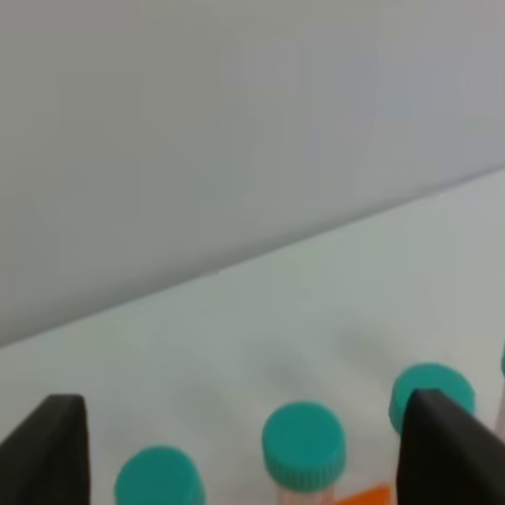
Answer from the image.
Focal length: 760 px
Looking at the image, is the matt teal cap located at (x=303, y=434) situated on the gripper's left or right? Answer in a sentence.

The matt teal cap located at (x=303, y=434) is positioned to the gripper's right.

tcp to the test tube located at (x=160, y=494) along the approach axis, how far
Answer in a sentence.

Only counting the approach direction, the test tube located at (x=160, y=494) is forward of the fingertip plane by 3.6 cm.

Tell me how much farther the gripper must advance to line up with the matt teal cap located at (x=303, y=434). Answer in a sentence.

In the gripper's forward direction, the gap from the tips to the matt teal cap located at (x=303, y=434) measures 4.4 cm.

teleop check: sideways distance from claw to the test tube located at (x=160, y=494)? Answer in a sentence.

Measured sideways from the fingers, the position of the test tube located at (x=160, y=494) is 1.9 cm to the left.

